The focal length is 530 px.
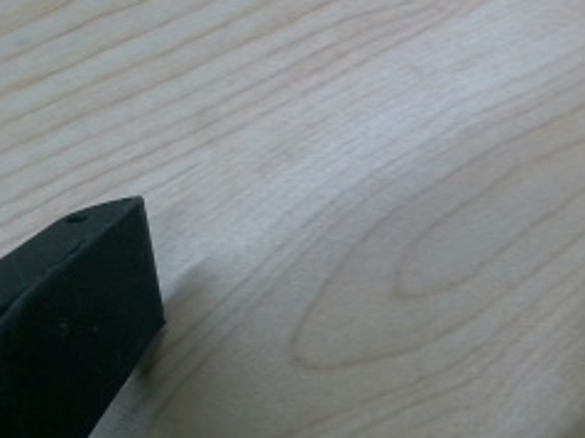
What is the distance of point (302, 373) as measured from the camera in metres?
0.091

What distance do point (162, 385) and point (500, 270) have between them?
6.3 cm

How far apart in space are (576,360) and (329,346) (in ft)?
0.142

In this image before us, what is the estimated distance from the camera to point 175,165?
4.39 inches

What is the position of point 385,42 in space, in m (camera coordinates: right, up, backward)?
(0.021, 0.039, -0.117)

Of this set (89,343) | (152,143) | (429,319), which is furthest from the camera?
(152,143)

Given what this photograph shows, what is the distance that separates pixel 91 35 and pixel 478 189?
0.301ft

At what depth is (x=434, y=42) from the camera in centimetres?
11.6

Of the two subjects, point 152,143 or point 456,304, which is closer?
point 456,304

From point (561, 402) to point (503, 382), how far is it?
0.010 m

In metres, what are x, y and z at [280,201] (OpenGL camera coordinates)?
(-0.002, 0.003, -0.105)

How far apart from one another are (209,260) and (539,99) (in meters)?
0.075

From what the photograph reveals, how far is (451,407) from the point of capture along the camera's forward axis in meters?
0.085

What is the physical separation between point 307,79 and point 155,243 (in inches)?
1.82

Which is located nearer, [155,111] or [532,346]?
[532,346]

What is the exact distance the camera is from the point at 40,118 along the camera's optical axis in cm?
12.0

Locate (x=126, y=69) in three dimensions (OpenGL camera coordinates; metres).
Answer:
(-0.035, 0.032, -0.123)

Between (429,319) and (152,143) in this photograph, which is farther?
(152,143)

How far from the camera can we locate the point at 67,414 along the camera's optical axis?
0.212 ft

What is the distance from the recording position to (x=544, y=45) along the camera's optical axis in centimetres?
11.2

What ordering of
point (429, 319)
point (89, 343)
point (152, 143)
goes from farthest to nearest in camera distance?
point (152, 143) > point (429, 319) > point (89, 343)

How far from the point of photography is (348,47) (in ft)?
0.388

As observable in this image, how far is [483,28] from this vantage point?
11.6 centimetres
